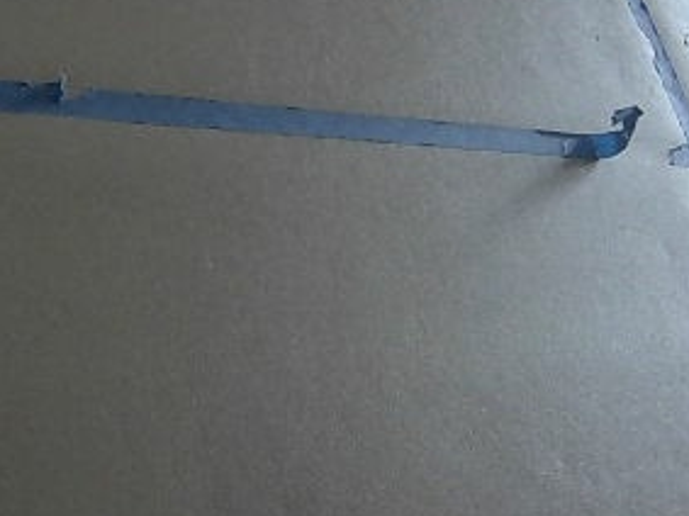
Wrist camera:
(1) Which has more distance from the camera: pixel column 656, row 478 or pixel column 566, row 47?
Solution: pixel column 566, row 47
(2) Estimate how far from the lens pixel column 171, row 495 is. Use centimetres.
Solution: 26.6 cm
(3) depth of pixel column 132, row 105
Use centimetres.
Solution: 31.1 cm
(4) Guess how far pixel column 159, row 432 is from the lens. Use centimetres.
Solution: 27.1 cm
(5) From where this photo was taken, how far away is pixel column 81, row 307? Use centimetres.
Solution: 27.4 cm
(6) Camera-to-pixel column 393, row 397 range? Use centimetres.
Solution: 31.5 cm
